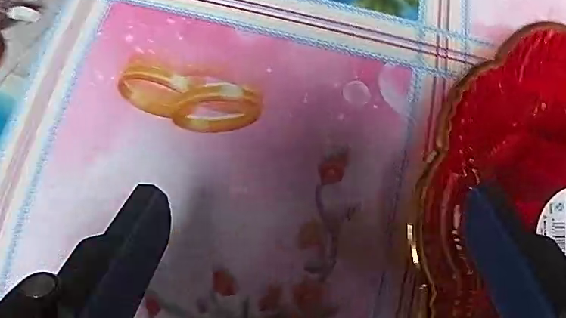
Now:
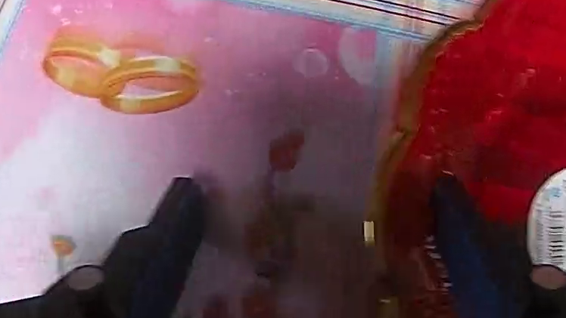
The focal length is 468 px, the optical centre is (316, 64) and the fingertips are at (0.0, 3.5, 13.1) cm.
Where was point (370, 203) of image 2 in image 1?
[406, 211]
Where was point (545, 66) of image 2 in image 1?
[554, 100]
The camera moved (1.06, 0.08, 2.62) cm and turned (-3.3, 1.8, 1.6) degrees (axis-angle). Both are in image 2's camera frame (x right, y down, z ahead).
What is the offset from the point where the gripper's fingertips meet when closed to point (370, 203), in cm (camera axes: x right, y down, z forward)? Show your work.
Same point in image 1: (406, 211)
Lens distortion: too large to triangulate
Depth ~ 12.8 cm
Right of the camera = (x - centre x) * depth / focal length = (370 - 316) * 12.8 / 468 = 1.5 cm
Down from the camera = (y - centre y) * depth / focal length = (203 - 64) * 12.8 / 468 = 3.8 cm
From the fingertips = (right, down, depth) - fingertips = (1.5, 3.8, 12.8) - (0.0, 3.5, 13.1) = (1.5, 0.3, -0.3) cm
If I closed now, would that point be between the fingertips? yes
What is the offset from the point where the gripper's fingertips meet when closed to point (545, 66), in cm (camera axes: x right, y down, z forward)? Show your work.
Same point in image 1: (554, 100)
Lens distortion: too large to triangulate
Depth ~ 13.6 cm
Right of the camera ~ 7.3 cm
Down from the camera ~ 0.1 cm
From the fingertips = (right, down, depth) - fingertips = (7.3, 0.1, 13.6) - (0.0, 3.5, 13.1) = (7.3, -3.4, 0.5) cm
If I closed now, would that point be between the fingertips? no
